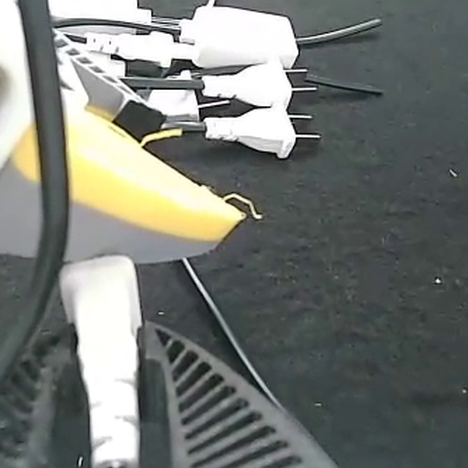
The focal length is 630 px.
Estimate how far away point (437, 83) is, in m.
0.315
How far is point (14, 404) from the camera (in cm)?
9.9
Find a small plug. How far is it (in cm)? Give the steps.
Position in the image: (104, 306)
Edge pixels: (95, 257), (121, 467)
Size in the image = √((121 − 95)² + (467 − 257)²) = 212 px
Physical size ≈ 3.9 cm
Distance = focal length × physical size ÷ size in the image = 630 × 3.9 ÷ 212 = 11.6 cm
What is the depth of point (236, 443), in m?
0.091
